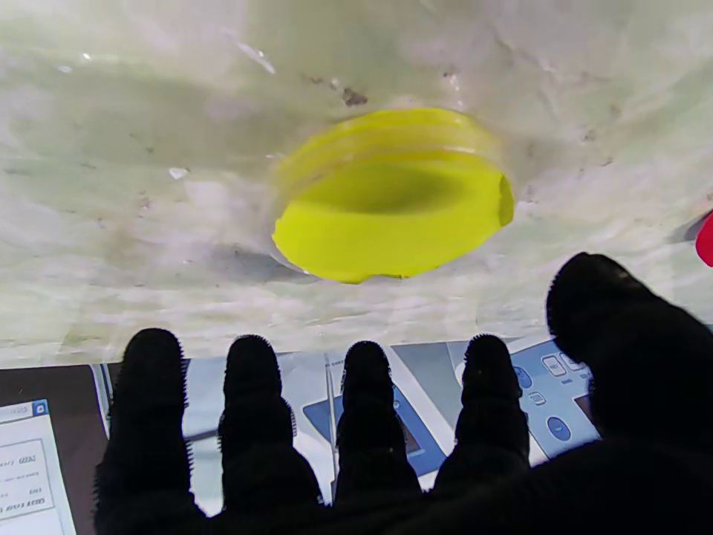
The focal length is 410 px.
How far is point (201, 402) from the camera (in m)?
0.391
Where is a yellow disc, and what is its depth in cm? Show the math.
Pixel: (393, 184)
Edges: (274, 228), (497, 164)
Size in pixels = √((497 − 274)² + (228 − 164)²) = 232 px
Real size ≈ 7.3 cm
Depth = focal length × real size ÷ size in pixels = 410 × 7.3 ÷ 232 = 12.9 cm
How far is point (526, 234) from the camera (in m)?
0.203
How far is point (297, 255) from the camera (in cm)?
15.0
